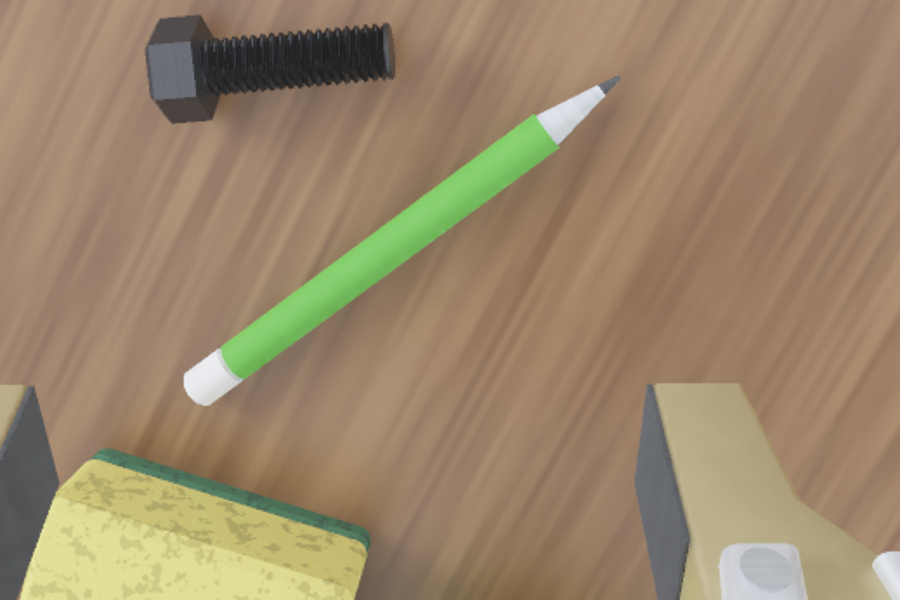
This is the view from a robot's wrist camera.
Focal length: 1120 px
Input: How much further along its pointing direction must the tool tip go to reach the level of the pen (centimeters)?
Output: Around 9.5 cm forward.
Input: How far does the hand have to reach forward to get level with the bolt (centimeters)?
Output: The bolt is 10.8 cm ahead.
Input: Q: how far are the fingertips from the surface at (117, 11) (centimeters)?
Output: 13.9 cm away.
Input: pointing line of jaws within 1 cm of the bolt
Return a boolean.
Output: false
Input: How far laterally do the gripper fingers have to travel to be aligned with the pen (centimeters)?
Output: It's 0.2 cm right.
